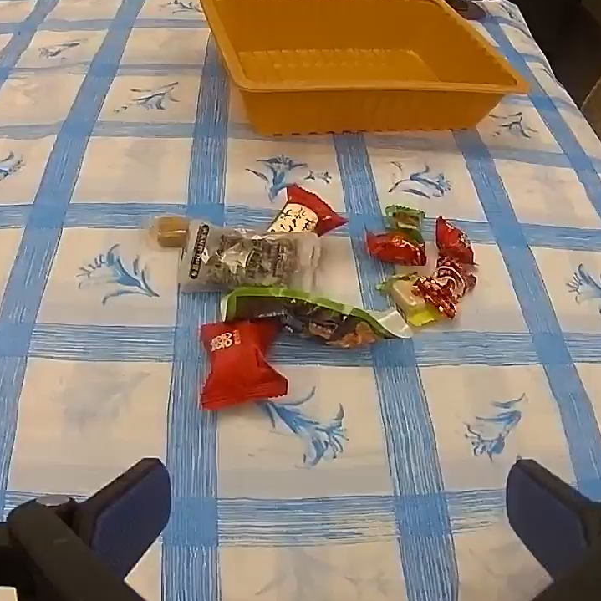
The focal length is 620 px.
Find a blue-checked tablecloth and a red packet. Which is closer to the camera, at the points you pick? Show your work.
Blue-checked tablecloth: pixel (20, 255), depth ≈ 39.2 cm
Red packet: pixel (239, 364), depth ≈ 33.8 cm
Compare the depths: 33.8 < 39.2
Closer to the camera: red packet
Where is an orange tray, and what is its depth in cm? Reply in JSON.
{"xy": [355, 6], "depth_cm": 61.5}
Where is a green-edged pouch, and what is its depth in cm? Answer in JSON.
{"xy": [314, 316], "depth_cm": 36.7}
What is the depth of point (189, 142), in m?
0.495
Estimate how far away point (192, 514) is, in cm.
30.4
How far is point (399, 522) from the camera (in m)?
0.320
